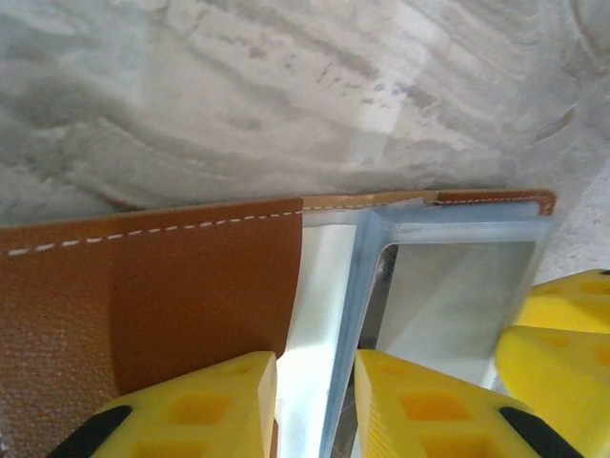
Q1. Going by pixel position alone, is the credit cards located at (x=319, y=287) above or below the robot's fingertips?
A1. above

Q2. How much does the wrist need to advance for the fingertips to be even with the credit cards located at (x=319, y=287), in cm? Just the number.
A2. 0.7

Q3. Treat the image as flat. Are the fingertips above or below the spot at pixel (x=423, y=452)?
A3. above

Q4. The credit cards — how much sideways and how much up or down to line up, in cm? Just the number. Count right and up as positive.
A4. (0.1, 2.0)

